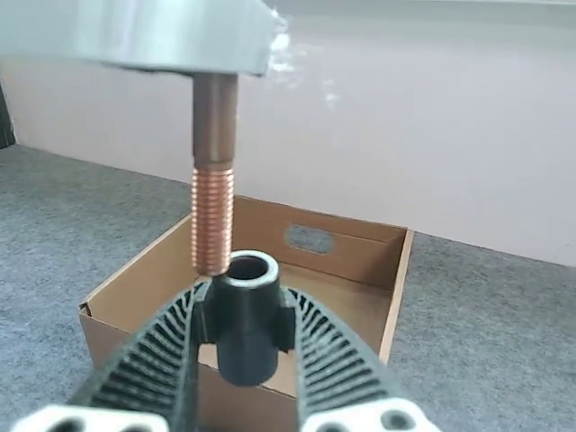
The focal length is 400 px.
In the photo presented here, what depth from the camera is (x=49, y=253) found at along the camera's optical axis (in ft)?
1.446

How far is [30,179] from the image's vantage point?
24.37 inches

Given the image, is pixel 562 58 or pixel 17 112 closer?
pixel 562 58

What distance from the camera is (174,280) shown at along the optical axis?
34.7cm

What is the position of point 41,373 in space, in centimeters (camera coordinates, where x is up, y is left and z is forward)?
(-11.6, 18.5, 29.7)

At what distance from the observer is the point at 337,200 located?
51.0 cm

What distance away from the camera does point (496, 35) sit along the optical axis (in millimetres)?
367

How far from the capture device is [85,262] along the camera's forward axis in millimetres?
427

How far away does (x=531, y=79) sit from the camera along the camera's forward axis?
0.371m

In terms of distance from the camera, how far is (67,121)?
0.655 metres

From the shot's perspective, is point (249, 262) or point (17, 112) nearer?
point (249, 262)

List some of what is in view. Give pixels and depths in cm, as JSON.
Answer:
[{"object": "black sleeve", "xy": [245, 334], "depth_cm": 10.8}, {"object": "cardboard box", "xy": [346, 254], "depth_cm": 38.8}]

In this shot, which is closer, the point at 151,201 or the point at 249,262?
the point at 249,262

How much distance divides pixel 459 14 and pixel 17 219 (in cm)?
54.6

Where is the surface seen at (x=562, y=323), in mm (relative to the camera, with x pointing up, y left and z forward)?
(-95, -238, 360)

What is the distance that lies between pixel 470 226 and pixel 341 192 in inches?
5.97

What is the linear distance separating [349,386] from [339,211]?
441 millimetres

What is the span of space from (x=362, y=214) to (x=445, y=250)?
106 millimetres
